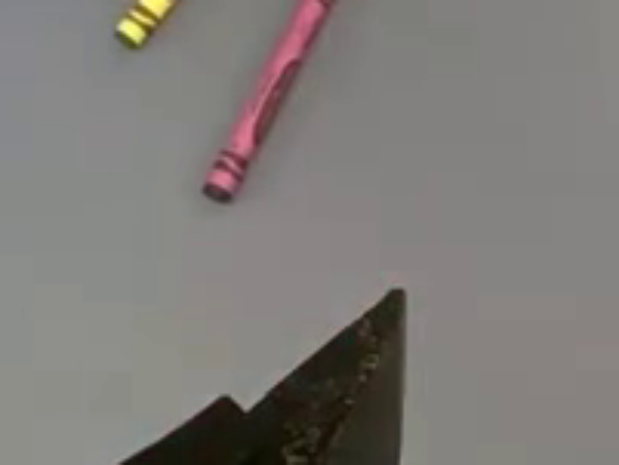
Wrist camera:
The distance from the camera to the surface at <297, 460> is 67 mm.
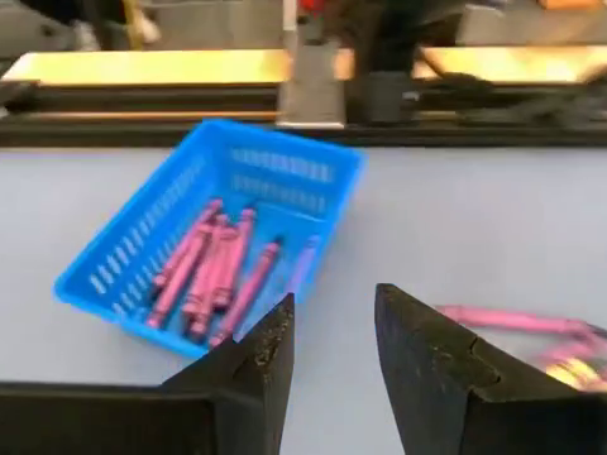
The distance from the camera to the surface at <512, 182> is 314 mm.
